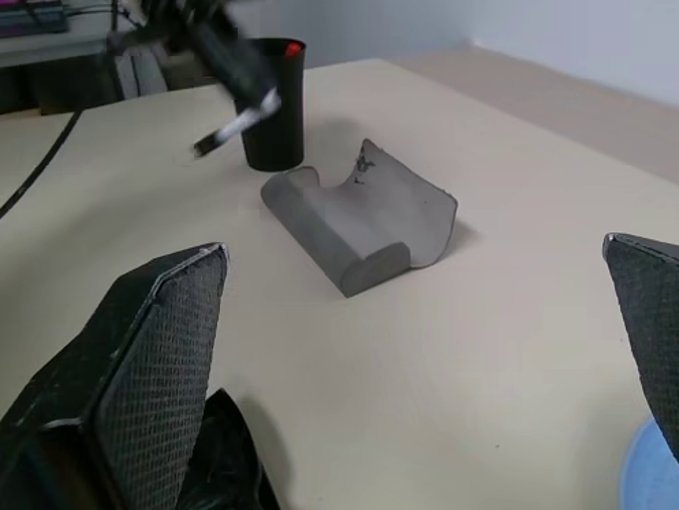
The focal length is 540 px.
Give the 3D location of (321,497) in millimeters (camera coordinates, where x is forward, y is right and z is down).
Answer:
(254, -8, 112)

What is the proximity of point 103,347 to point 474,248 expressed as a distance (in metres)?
0.368

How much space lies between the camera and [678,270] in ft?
0.248

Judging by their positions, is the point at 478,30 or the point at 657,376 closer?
the point at 657,376

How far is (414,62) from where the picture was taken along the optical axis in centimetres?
83.4

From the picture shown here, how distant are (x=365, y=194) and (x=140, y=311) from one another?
0.413 m

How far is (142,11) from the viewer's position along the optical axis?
343 millimetres

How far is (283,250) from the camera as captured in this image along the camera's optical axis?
41.8 cm

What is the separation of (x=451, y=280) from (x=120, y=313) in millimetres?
325

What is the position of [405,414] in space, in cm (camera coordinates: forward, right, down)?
(28.7, 3.5, 8.4)

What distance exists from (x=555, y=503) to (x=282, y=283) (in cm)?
21.8

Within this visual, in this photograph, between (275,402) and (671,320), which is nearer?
(671,320)

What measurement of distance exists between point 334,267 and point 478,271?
0.104 metres

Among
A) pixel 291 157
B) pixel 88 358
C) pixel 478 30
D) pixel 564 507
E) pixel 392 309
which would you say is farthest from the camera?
pixel 478 30

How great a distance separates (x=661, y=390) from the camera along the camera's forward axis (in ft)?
0.262

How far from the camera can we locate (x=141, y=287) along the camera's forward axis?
76 millimetres

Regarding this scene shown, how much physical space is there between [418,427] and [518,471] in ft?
0.171

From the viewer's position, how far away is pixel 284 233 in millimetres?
438

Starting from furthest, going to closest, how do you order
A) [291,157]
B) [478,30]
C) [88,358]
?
1. [478,30]
2. [291,157]
3. [88,358]

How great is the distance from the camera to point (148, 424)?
0.224 ft

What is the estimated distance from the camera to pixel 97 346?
0.066 metres

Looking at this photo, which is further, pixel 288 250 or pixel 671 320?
pixel 288 250

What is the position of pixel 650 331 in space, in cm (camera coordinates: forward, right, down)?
(8.3, 4.9, 1.2)
